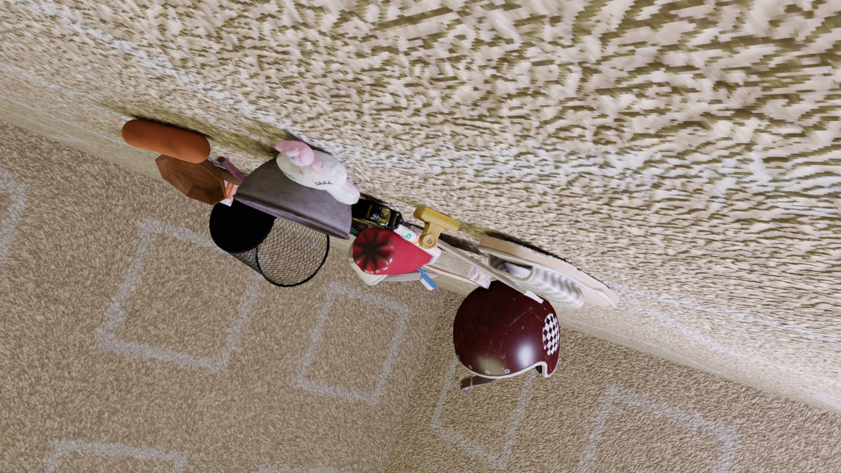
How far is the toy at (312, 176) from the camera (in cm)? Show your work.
Edges: (276, 157), (359, 195)
Physical size ≈ 9.3 cm
Size in the image = √((359 − 276)² + (195 − 157)²) = 91 px
Focal length ≈ 600 px
Distance = focal length × physical size ÷ size in the image = 600 × 9.3 ÷ 91 = 61.3 cm
